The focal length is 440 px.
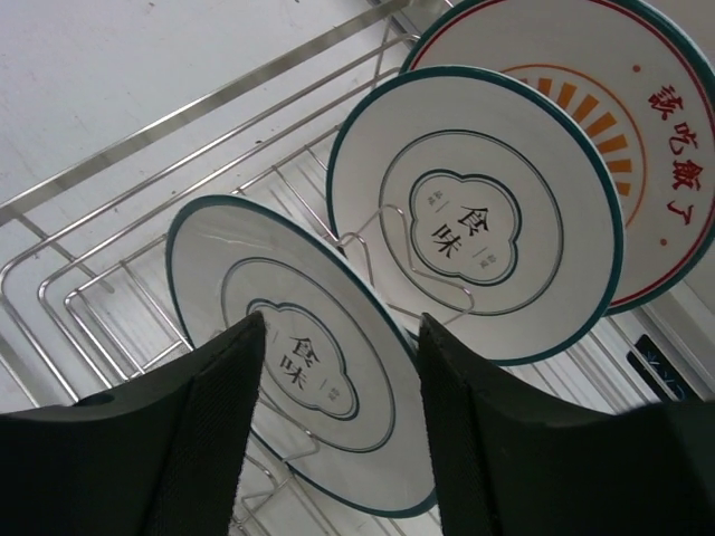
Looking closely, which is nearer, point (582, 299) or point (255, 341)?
point (255, 341)

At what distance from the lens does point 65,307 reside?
0.282m

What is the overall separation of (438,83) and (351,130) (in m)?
0.062

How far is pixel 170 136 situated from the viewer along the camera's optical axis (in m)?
0.328

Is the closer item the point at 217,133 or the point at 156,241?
the point at 156,241

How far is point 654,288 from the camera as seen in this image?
8.69 inches

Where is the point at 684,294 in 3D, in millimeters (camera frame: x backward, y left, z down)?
(-373, -281, 17)

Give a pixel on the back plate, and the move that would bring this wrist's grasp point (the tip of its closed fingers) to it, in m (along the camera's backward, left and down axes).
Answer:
[654, 124], offset (-0.055, -0.146, -0.088)

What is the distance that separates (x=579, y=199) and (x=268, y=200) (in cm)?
21.8

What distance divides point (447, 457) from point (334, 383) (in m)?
0.119

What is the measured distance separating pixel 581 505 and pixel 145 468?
0.198ft

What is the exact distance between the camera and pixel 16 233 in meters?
0.287

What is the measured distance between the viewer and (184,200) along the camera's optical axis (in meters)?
0.319

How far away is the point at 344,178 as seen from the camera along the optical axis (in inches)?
11.26

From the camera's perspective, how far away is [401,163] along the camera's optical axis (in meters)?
0.268

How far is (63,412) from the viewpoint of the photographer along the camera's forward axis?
0.065 m

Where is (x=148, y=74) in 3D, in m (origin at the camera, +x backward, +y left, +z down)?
(-0.335, 0.163, -0.155)

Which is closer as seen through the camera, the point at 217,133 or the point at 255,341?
the point at 255,341
